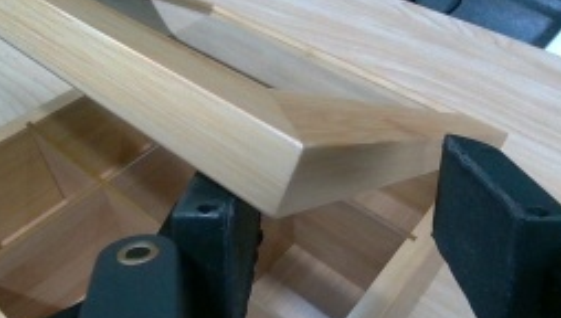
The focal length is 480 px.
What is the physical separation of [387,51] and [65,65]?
1.311 ft

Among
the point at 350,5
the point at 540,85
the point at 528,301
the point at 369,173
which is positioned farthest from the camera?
the point at 350,5

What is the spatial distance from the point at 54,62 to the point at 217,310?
2.44 inches

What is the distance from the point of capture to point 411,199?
308 mm

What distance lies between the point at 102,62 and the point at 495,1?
2003mm

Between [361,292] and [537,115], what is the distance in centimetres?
23.5

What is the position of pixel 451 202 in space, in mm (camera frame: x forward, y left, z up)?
(93, -34, -8)

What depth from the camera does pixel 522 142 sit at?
1.212 feet

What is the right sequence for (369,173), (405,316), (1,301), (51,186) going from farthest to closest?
(51,186) > (405,316) > (1,301) > (369,173)

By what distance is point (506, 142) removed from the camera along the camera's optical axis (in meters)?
0.370

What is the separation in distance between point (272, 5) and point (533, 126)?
0.968 ft

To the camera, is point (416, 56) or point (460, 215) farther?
point (416, 56)

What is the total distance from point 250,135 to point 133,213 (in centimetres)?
17.4

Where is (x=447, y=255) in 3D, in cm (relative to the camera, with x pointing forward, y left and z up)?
(9.6, -3.4, -1.9)

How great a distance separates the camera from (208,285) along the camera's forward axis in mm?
75

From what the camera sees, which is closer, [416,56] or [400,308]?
[400,308]

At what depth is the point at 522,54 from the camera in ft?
1.501

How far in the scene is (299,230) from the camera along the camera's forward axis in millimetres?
283

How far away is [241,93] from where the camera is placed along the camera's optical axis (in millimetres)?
85

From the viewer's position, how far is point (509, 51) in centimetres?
46.0

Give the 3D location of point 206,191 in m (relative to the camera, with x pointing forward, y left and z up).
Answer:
(0.082, 0.012, -0.005)

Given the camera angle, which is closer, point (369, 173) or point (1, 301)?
point (369, 173)

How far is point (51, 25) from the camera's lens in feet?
0.322
